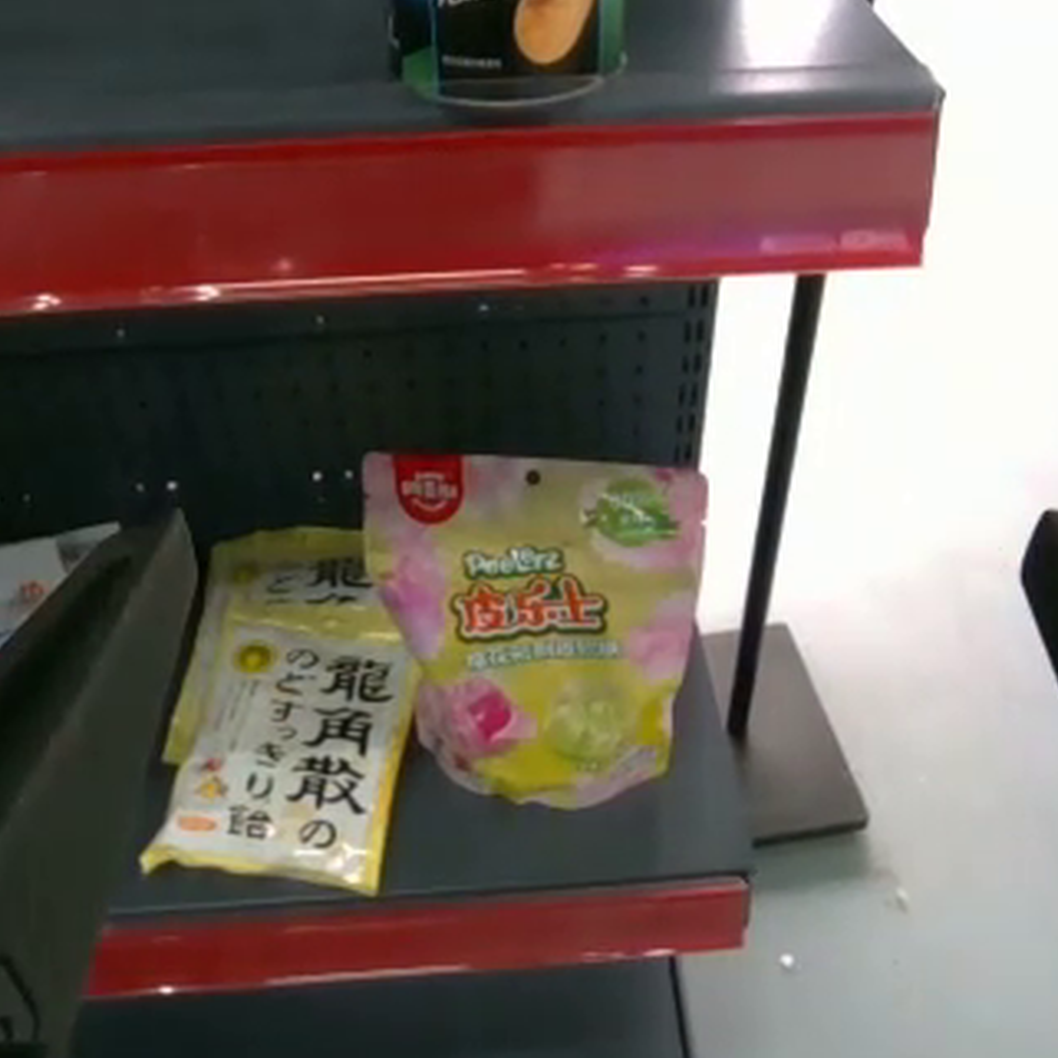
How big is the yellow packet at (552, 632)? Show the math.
Real size ~ 15.2 cm
Edges: (400, 626), (690, 638)
Size in the image = sqrt((690 - 400)**2 + (638 - 626)**2) = 290 px
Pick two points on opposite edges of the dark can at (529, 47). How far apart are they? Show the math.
Real size ~ 6.1 cm
Edges: (393, 47), (621, 47)
Size in the image = 621 - 393 = 228 px
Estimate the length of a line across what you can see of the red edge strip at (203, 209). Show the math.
Real size ~ 3.8 cm
Edges: (200, 147), (208, 302)
Size in the image = sqrt((208 - 200)**2 + (302 - 147)**2) = 155 px
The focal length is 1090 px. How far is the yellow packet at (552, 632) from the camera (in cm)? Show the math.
Distance from the camera = focal length * real size / size in the image = 1090 * 15.2 / 290 = 57.1 cm
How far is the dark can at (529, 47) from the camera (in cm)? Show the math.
Distance from the camera = focal length * real size / size in the image = 1090 * 6.1 / 228 = 29.2 cm
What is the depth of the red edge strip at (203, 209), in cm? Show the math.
Distance from the camera = focal length * real size / size in the image = 1090 * 3.8 / 155 = 26.7 cm
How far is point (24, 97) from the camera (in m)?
0.293
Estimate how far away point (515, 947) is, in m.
0.609
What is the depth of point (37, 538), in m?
0.773
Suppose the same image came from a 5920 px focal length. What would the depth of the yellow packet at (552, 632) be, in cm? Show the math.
Distance from the camera = focal length * real size / size in the image = 5920 * 15.2 / 290 = 310.3 cm
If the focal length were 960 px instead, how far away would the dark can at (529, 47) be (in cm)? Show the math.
Distance from the camera = focal length * real size / size in the image = 960 * 6.1 / 228 = 25.7 cm
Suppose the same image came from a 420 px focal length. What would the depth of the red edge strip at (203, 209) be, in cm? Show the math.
Distance from the camera = focal length * real size / size in the image = 420 * 3.8 / 155 = 10.3 cm
